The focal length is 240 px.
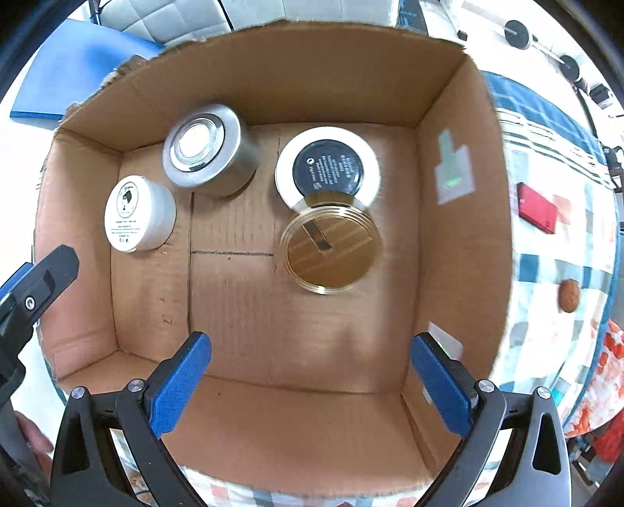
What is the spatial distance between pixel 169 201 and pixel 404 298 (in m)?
0.214

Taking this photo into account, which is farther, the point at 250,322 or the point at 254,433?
the point at 250,322

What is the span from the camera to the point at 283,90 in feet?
0.436

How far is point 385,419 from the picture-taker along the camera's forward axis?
0.498 ft

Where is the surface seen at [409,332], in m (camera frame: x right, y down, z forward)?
(0.082, 0.056, 0.180)

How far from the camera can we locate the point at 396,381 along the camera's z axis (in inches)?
7.22

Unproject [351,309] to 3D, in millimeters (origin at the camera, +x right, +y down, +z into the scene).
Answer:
(33, 34, 183)

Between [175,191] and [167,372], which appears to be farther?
[175,191]

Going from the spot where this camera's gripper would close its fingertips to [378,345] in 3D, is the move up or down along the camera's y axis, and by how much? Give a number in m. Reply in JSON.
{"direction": "down", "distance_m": 0.029}

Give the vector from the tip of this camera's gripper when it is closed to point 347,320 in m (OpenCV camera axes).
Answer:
(0.029, 0.008, 0.055)

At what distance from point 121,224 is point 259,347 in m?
0.159

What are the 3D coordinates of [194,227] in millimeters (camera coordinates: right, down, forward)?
(-100, -32, 190)

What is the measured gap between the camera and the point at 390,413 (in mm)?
158

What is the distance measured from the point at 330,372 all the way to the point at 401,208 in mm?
146

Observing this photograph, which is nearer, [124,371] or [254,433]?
[254,433]

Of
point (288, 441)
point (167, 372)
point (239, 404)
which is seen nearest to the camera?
point (167, 372)

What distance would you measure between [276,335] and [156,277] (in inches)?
5.08

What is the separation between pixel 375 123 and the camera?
0.558 ft

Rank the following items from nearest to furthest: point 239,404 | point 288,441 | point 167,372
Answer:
1. point 167,372
2. point 288,441
3. point 239,404

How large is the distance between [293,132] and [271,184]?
4.9 cm

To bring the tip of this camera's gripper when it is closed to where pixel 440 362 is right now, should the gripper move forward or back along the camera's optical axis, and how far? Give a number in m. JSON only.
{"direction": "back", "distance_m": 0.052}

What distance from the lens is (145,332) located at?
20.2 centimetres

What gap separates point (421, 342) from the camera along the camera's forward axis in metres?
0.094

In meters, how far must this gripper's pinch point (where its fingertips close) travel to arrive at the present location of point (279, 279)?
0.068

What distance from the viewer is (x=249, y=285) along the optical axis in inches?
7.48

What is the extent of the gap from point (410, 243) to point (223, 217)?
152mm

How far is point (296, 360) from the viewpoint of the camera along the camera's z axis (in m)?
0.190
